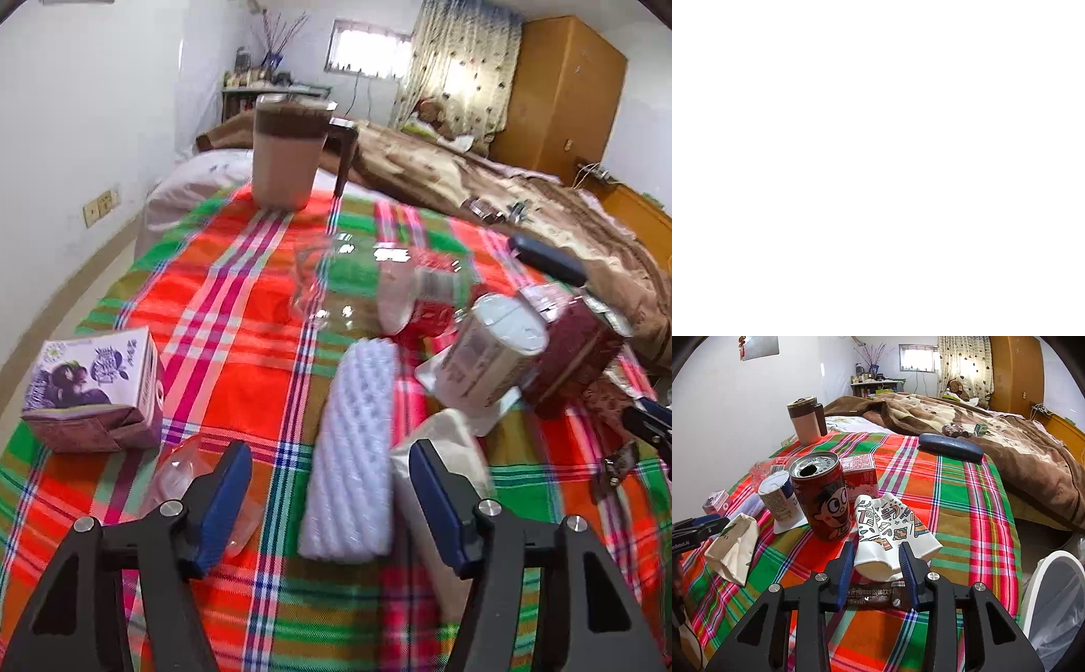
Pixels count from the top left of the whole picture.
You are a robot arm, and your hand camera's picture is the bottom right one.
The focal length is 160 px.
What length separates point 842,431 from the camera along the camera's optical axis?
0.587 m

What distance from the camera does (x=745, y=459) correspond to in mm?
877

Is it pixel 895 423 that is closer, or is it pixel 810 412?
pixel 810 412

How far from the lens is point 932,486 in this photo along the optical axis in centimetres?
22.3

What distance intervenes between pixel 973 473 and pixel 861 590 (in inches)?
10.19

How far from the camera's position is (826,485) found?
4.98 inches

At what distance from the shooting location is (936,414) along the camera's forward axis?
0.767 metres

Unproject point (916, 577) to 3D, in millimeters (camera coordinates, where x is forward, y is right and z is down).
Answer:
(77, 22, 37)

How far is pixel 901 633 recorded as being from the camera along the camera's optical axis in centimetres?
9.8

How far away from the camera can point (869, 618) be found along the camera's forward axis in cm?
11.0

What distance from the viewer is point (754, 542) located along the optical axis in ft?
0.517

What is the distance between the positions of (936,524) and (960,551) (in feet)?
0.141

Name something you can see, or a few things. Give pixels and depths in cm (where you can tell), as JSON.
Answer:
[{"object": "crumpled patterned paper cup", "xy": [891, 535], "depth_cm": 15.3}, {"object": "white lined bin", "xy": [1054, 597]}, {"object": "opened red drink can", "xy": [824, 496], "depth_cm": 13.1}, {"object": "brown coffee sachet", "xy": [878, 595], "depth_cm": 11.9}, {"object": "lidded pitcher", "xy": [805, 421], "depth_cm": 35.0}, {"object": "flattened cream paper cup", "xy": [734, 551]}]

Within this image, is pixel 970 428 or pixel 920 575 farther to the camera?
pixel 970 428

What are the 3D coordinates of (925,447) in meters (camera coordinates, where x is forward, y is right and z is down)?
(0.308, 0.107, -0.128)

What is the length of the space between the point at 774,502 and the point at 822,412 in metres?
0.293

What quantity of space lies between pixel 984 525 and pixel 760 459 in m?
1.422

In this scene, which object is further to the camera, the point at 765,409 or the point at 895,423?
the point at 765,409
